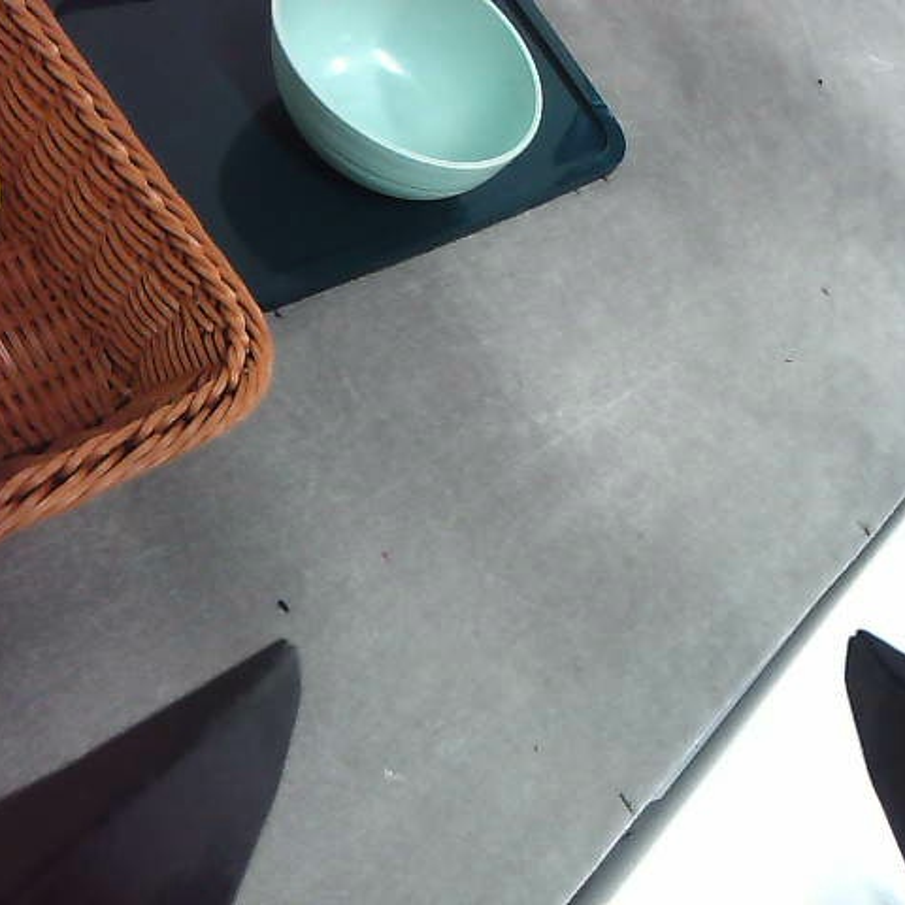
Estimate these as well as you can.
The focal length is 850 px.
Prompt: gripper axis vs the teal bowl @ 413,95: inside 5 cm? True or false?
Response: false

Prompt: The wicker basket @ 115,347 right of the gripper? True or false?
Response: false

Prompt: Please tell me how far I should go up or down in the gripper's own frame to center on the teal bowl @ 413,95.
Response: up by 8.9 cm

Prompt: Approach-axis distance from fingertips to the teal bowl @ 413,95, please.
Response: 36.3 cm

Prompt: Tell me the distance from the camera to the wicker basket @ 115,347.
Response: 30.3 cm

